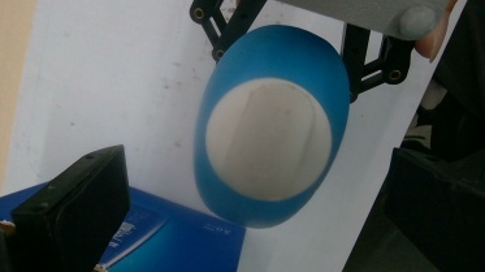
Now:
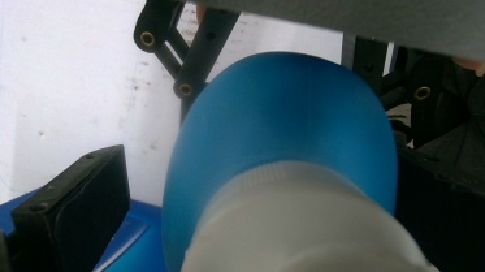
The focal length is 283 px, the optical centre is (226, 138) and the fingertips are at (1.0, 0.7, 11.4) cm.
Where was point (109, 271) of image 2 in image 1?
[132, 256]
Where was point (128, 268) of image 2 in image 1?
[148, 256]
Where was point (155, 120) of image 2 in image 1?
[181, 119]
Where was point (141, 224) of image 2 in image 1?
[161, 218]
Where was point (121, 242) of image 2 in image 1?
[142, 232]
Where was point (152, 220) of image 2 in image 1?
[171, 216]
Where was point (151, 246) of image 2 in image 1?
[169, 239]
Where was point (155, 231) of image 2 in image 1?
[173, 226]
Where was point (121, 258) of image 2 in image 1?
[142, 246]
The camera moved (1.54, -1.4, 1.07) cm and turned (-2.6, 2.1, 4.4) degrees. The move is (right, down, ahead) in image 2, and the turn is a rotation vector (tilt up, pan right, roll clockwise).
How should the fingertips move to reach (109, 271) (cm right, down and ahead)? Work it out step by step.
Match in image 1: (132, 256)
Lens distortion: small
Corrected for the turn = (132, 256) rotated by (2.6, -2.1, -4.4) degrees = (131, 250)
Disparity in x = 131 - 109 = 22 px
Pixels from centre = 131 - 226 = -95 px
Depth = (focal length * move right - pixels from centre * move ahead) / disparity = (283 * 1.54 - (-95) * 1.07) / 22 = (435.82 - (-101.65)) / 22 = 537.47 / 22 = 24.4 cm
Right of the camera = (x - centre x) * depth / focal length = (109 - 226) * 24.4 / 283 = -10.1 cm
Down from the camera = (y - centre y) * depth / focal length = (271 - 138) * 24.4 / 283 = 11.5 cm
Offset = (right, down, depth) - fingertips = (-10.1, 11.5, 24.4) - (1.0, 0.7, 11.4) = (-11.1, 10.8, 13.0) cm
Between the fingers? no
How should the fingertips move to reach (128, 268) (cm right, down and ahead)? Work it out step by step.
Match in image 1: (148, 256)
Lens distortion: small
Corrected for the turn = (148, 256) rotated by (2.6, -2.1, -4.4) degrees = (147, 248)
Disparity in y = 248 - 268 = -20 px
Pixels from centre = 248 - 138 = 110 px
Depth = (focal length * move down - pixels from centre * move ahead) / disparity = (283 * (-1.4) - 110 * 1.07) / (-20) = (-396.2 - 117.7) / (-20) = -513.9 / (-20) = 25.7 cm
Right of the camera = (x - centre x) * depth / focal length = (128 - 226) * 25.7 / 283 = -8.9 cm
Down from the camera = (y - centre y) * depth / focal length = (268 - 138) * 25.7 / 283 = 11.8 cm
Offset = (right, down, depth) - fingertips = (-8.9, 11.8, 25.7) - (1.0, 0.7, 11.4) = (-9.9, 11.1, 14.3) cm
Between the fingers? no
